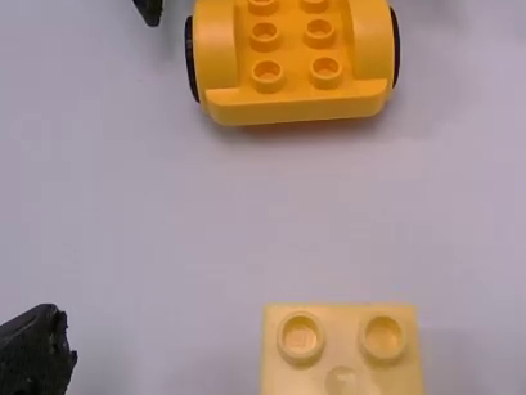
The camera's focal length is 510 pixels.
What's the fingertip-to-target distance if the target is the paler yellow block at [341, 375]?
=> 10 mm
